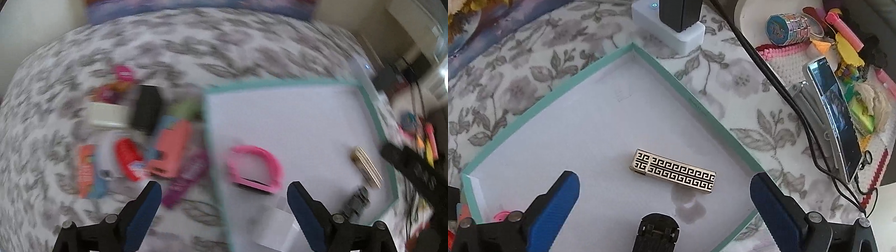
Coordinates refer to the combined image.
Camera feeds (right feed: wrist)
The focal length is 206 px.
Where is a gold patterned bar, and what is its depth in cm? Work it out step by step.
Pixel: (673, 170)
Edge pixels: (633, 158), (714, 184)
Apparent span = sqrt((714 - 633)^2 + (184 - 158)^2) = 85 px
Physical span: about 8.1 cm
Depth = focal length * physical span / apparent span = 206 * 8.1 / 85 = 19.6 cm
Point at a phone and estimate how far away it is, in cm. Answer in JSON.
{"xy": [833, 118], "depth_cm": 18.2}
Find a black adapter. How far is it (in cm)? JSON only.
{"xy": [679, 5], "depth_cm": 21.3}
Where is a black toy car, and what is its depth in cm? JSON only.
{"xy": [652, 251], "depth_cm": 14.5}
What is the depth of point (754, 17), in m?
0.30
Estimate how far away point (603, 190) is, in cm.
19.2
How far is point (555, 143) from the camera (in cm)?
21.3
